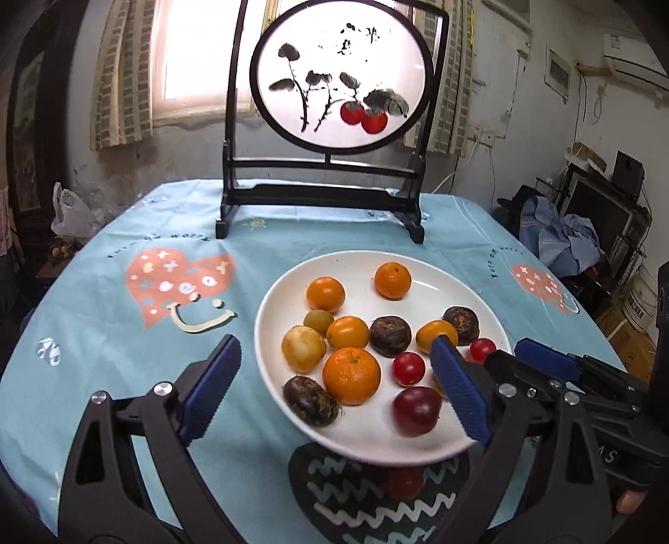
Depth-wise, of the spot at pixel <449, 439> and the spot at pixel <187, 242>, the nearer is the spot at pixel <449, 439>.
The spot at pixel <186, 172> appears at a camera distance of 940 mm.
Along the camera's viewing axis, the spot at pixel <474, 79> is 831 mm out.
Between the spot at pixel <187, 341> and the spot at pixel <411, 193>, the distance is 442 mm.
